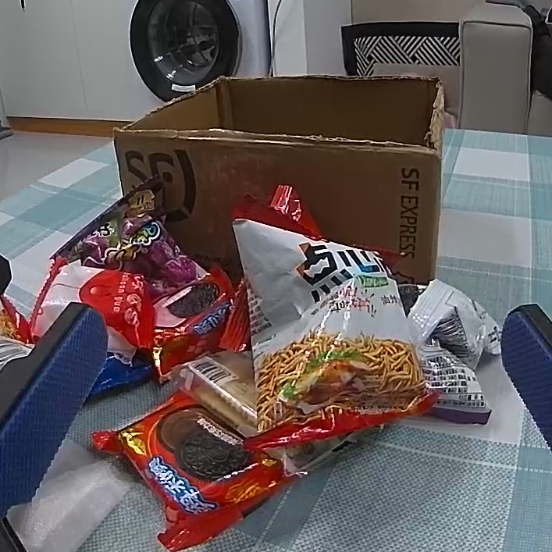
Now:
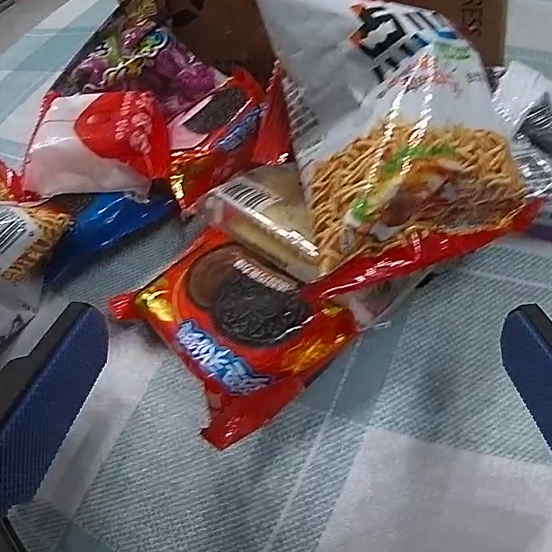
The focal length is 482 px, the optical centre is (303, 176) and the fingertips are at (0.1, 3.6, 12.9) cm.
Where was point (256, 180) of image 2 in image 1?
[220, 361]
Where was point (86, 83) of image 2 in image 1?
[88, 256]
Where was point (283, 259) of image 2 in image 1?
[235, 422]
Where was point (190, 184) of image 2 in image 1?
[168, 356]
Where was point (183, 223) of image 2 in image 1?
[160, 385]
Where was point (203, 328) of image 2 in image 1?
[168, 463]
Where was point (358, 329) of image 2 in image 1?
[286, 476]
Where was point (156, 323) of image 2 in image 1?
[131, 455]
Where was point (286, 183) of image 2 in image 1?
[242, 366]
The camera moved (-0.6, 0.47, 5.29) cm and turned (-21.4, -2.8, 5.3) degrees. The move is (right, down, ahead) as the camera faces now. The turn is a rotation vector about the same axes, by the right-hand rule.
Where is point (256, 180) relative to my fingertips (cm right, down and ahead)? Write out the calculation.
Same point in image 1: (220, 361)
Lens distortion: too large to triangulate
Depth ≈ 16.9 cm
Right of the camera = (x − centre x) × depth ÷ focal length = (256 − 303) × 16.9 ÷ 482 = -1.6 cm
Down from the camera = (y − centre y) × depth ÷ focal length = (180 − 176) × 16.9 ÷ 482 = 0.1 cm
Offset = (right, down, depth) − fingertips = (-1.6, 0.1, 16.9) − (0.1, 3.6, 12.9) = (-1.7, -3.5, 4.0) cm
Between the fingers? no
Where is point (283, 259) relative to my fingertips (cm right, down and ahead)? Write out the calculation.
Same point in image 1: (235, 422)
Lens distortion: too large to triangulate
Depth ≈ 14.4 cm
Right of the camera = (x − centre x) × depth ÷ focal length = (283 − 303) × 14.4 ÷ 482 = -0.6 cm
Down from the camera = (y − centre y) × depth ÷ focal length = (259 − 176) × 14.4 ÷ 482 = 2.5 cm
Offset = (right, down, depth) − fingertips = (-0.6, 2.5, 14.4) − (0.1, 3.6, 12.9) = (-0.7, -1.1, 1.5) cm
Between the fingers? no
